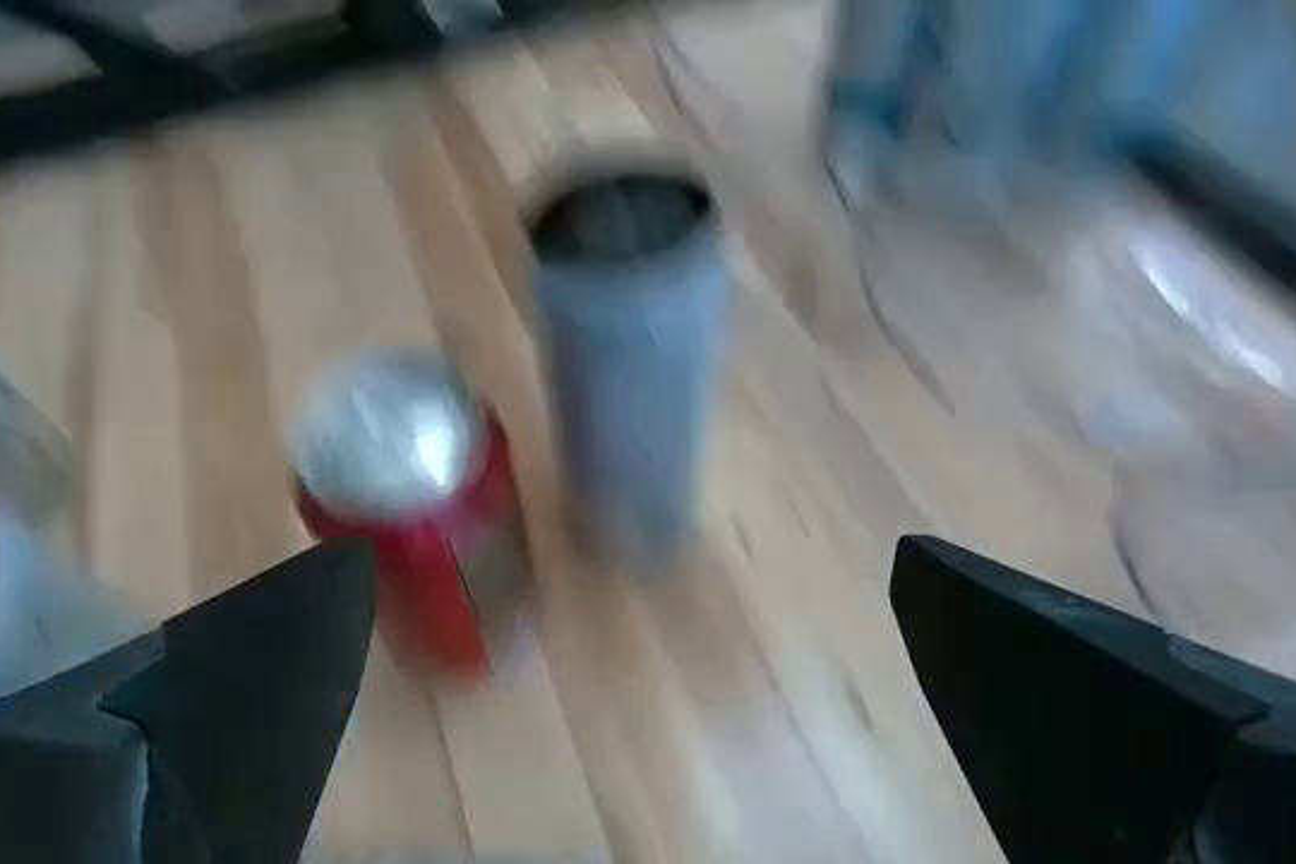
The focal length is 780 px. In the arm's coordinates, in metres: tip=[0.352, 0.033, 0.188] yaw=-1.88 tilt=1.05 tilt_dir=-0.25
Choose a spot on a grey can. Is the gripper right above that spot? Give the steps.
Grey can: pixel (625, 361)
Going straight down, the gripper lands at: (662, 862)
Offset right in the picture ≈ 0.000 m
Offset up in the picture ≈ 0.102 m
Picture right, in the arm's axes = (cos(yaw), sin(yaw)) = (cos(-1.88), sin(-1.88)) = (-0.304, -0.953)
Picture up, in the arm's axes = (-sin(yaw), cos(yaw)) = (0.953, -0.304)
Move = offset right × picture right + offset up × picture up = 0.000 × (-0.304, -0.953) + 0.102 × (0.953, -0.304) = (0.097, -0.031) m
New position = tip + move = (0.352, 0.033) + (0.097, -0.031) = (0.449, 0.002) m
Distance to move = √(0.097² + (-0.031)²) = 0.102 m
Lined up (within 0.02 m)? 0.102 ≥ 0.02, so no
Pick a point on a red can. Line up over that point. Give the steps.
Red can: pixel (404, 505)
Going straight down, the gripper lands at: (662, 862)
Offset right in the picture ≈ -0.062 m
Offset up in the picture ≈ 0.064 m
Picture right, in the arm's axes = (cos(yaw), sin(yaw)) = (cos(-1.88), sin(-1.88)) = (-0.304, -0.953)
Picture up, in the arm's axes = (-sin(yaw), cos(yaw)) = (0.953, -0.304)
Move = offset right × picture right + offset up × picture up = -0.062 × (-0.304, -0.953) + 0.064 × (0.953, -0.304) = (0.080, 0.040) m
New position = tip + move = (0.352, 0.033) + (0.080, 0.040) = (0.432, 0.073) m
Distance to move = √(0.080² + 0.040²) = 0.089 m
Lined up already (within 0.02 m)? 0.089 ≥ 0.02, so no
